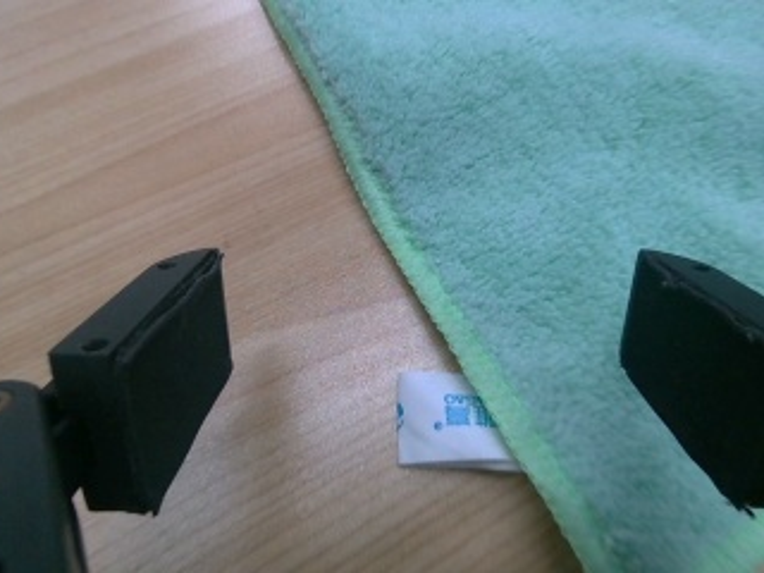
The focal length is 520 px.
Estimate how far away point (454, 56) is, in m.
0.16
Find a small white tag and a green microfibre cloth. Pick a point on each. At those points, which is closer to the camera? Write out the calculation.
Small white tag: pixel (447, 435), depth ≈ 11.4 cm
Green microfibre cloth: pixel (574, 132), depth ≈ 14.2 cm
Compare the depths: 11.4 < 14.2
Closer: small white tag
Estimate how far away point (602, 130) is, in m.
0.14
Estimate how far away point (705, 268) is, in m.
0.09
